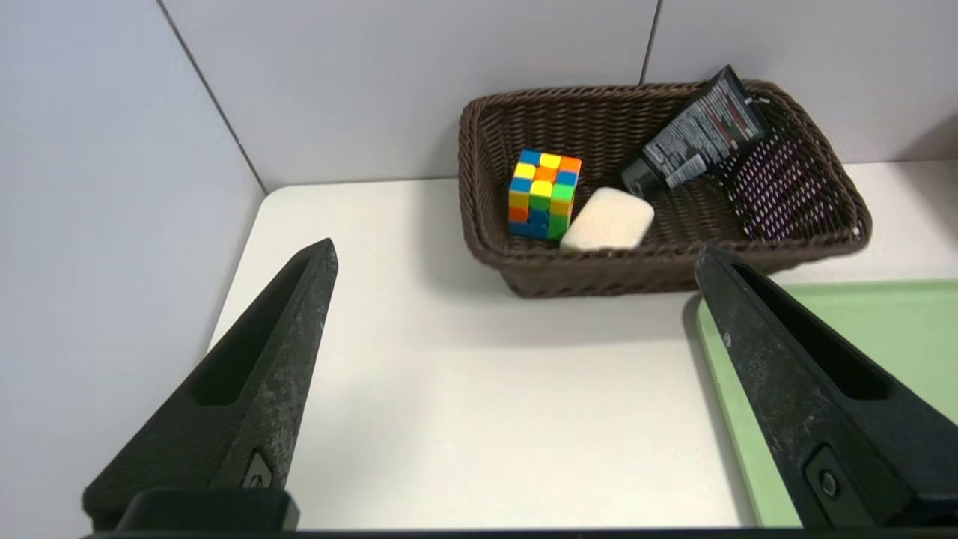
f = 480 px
Operator: Reading the scene right to left like a line of text, which comes first, the black tube or the colourful puzzle cube @ (543, 184)?
A) the colourful puzzle cube
B) the black tube
Robot: B) the black tube
Operator: If the robot kept only the left half of the image, would the black tube still be visible?
A) no
B) yes
Robot: A) no
